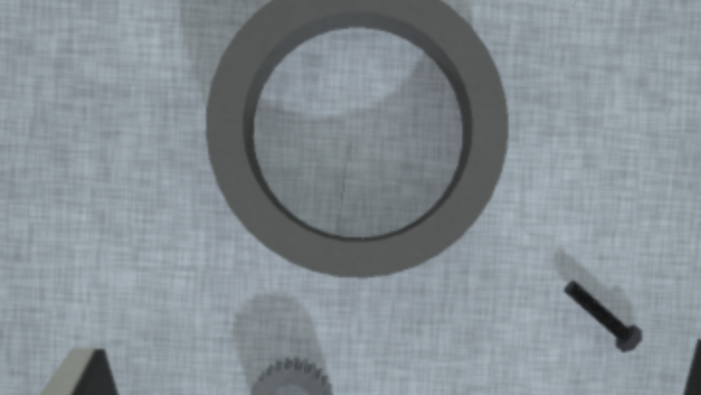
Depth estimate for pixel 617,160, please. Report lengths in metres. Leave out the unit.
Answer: 0.256
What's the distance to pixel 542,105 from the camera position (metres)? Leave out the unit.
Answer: 0.257
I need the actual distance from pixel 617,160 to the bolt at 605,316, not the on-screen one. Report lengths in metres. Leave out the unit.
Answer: 0.058
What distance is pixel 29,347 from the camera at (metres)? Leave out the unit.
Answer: 0.260
